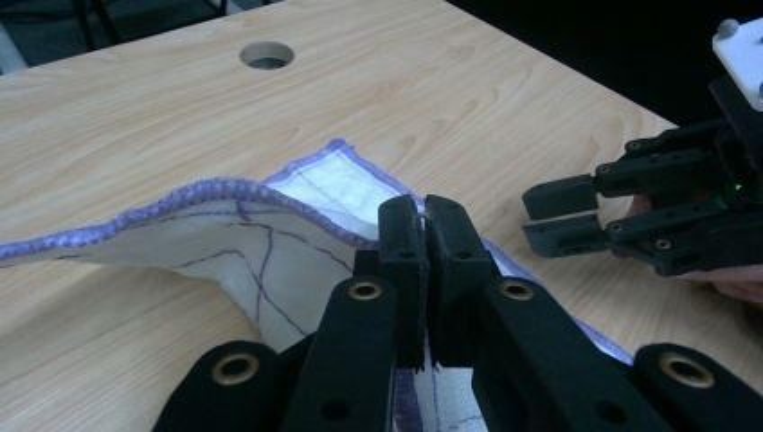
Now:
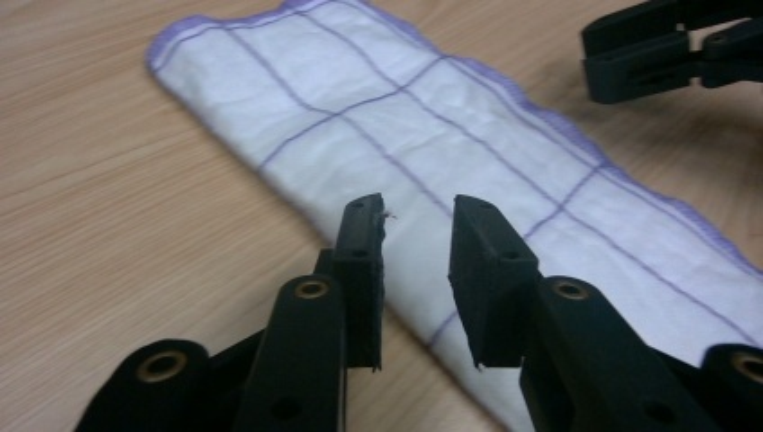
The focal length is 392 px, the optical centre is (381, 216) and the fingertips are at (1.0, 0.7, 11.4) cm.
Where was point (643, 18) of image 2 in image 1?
[567, 192]
